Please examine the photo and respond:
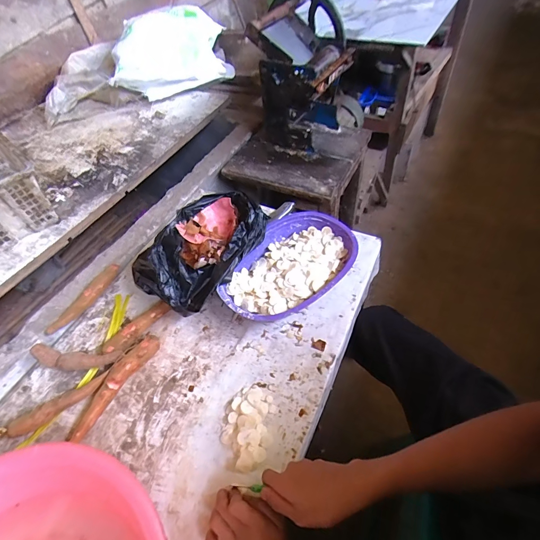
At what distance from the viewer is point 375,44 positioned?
88.5 centimetres

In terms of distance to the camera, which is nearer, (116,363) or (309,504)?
(309,504)

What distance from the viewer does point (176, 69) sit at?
1382 mm

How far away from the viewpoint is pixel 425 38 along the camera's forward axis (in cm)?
82.1

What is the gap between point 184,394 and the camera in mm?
588

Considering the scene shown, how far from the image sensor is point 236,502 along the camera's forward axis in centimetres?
43.2

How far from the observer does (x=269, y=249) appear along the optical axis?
2.441ft

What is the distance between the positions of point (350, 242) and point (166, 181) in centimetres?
127.1

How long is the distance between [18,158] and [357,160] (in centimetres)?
90.8

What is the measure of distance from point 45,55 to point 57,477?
1695mm

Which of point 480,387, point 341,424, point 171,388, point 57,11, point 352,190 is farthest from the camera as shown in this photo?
point 57,11

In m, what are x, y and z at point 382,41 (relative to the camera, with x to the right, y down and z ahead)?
(0.298, -0.603, 0.858)

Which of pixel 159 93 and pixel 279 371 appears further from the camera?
pixel 159 93

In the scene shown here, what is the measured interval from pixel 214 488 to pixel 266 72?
92.1 centimetres

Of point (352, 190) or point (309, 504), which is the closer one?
point (309, 504)

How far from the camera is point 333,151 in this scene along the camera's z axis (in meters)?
0.97

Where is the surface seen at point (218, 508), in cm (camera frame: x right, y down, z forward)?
(-6.9, 32.1, 43.8)

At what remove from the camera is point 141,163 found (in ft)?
3.39

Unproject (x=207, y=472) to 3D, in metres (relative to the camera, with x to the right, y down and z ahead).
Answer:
(-0.097, 0.314, 0.503)

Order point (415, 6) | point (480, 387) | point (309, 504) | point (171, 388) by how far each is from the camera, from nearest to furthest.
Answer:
point (309, 504) → point (480, 387) → point (171, 388) → point (415, 6)

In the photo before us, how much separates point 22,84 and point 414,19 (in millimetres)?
1507

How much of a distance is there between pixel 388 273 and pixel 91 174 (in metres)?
1.21

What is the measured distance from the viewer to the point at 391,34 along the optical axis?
843mm
